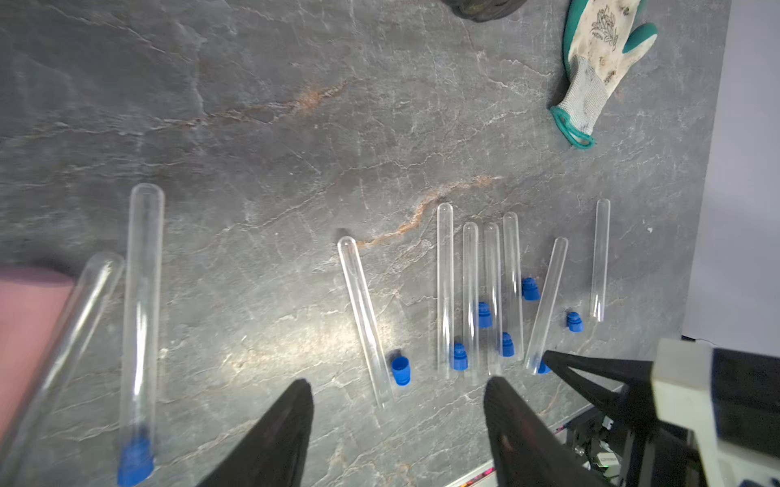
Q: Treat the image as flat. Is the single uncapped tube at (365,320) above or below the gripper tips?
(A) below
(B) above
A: B
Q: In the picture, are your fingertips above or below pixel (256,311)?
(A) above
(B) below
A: B
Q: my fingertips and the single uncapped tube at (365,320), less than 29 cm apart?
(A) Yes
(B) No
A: A
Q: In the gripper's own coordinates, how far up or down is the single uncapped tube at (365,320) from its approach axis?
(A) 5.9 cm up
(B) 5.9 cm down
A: B
